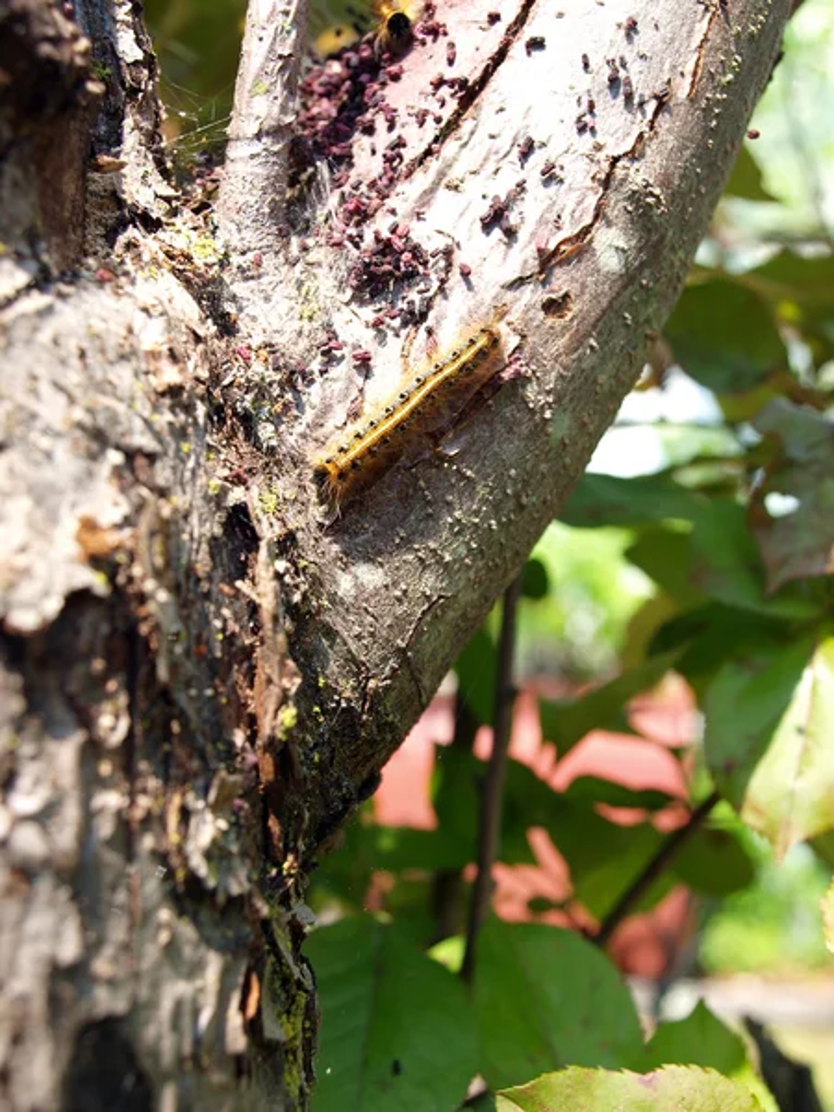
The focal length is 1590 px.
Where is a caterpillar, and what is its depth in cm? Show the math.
Location: (408, 419)
Opposite edges: (323, 493), (499, 340)
Size in the image = sqrt((499 - 323)^2 + (493 - 340)^2) = 233 px
Actual size: about 5.2 cm
Distance = focal length * actual size / size in the image = 1590 * 5.2 / 233 = 35.5 cm
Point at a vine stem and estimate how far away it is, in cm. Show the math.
Location: (493, 775)
Opposite edges: (471, 979), (519, 575)
Size in the image = sqrt((519 - 471)^2 + (979 - 575)^2) = 407 px
Actual size: about 12.5 cm
Distance = focal length * actual size / size in the image = 1590 * 12.5 / 407 = 48.8 cm
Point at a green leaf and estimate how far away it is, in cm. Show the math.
Location: (631, 1092)
Opposite edges: (499, 1094), (749, 1092)
Size in the image = sqrt((749 - 499)^2 + (1094 - 1092)^2) = 250 px
Actual size: about 5.5 cm
Distance = focal length * actual size / size in the image = 1590 * 5.5 / 250 = 35.0 cm
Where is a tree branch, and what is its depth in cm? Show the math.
Location: (655, 870)
Opposite edges: (595, 942), (716, 792)
Size in the image = sqrt((716 - 595)^2 + (942 - 792)^2) = 193 px
Actual size: about 6.3 cm
Distance = focal length * actual size / size in the image = 1590 * 6.3 / 193 = 51.9 cm
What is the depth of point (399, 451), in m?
0.358
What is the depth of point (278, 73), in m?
0.381
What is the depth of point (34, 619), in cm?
29.7
